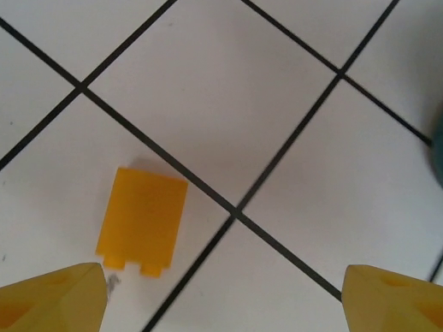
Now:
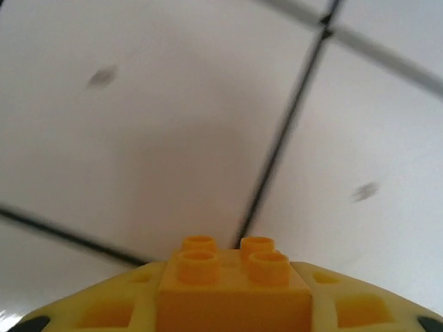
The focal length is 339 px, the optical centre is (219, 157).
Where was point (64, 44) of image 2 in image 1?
[215, 324]
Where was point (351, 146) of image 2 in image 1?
out of view
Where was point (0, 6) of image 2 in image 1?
[182, 289]
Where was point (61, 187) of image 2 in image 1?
out of view
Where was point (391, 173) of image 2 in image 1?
out of view
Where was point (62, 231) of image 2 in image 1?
out of view
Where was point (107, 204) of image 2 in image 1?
out of view
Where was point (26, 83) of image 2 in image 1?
out of view
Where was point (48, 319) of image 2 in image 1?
on the gripper
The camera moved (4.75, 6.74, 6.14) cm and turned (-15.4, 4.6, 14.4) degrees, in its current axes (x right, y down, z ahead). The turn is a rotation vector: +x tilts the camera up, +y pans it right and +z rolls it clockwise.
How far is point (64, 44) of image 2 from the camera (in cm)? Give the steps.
Same point in image 1: (215, 324)
Lens distortion: small
Corrected for the turn = (215, 324) rotated by (15.4, -4.6, -14.4) degrees = (217, 222)
Parallax in y = 222 - 44 = 178 px
Pixels from centre = 222 - 157 = 65 px
Depth = (focal length * move down - pixels from centre * move ahead) / parallax = (339 * 6.74 - 65 * 6.14) / 178 = (2284.86 - 399.1) / 178 = 1885.76 / 178 = 10.6 cm
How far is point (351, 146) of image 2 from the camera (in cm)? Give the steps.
Same point in image 1: out of view, so can't triangulate
Depth ~ 12.3 cm
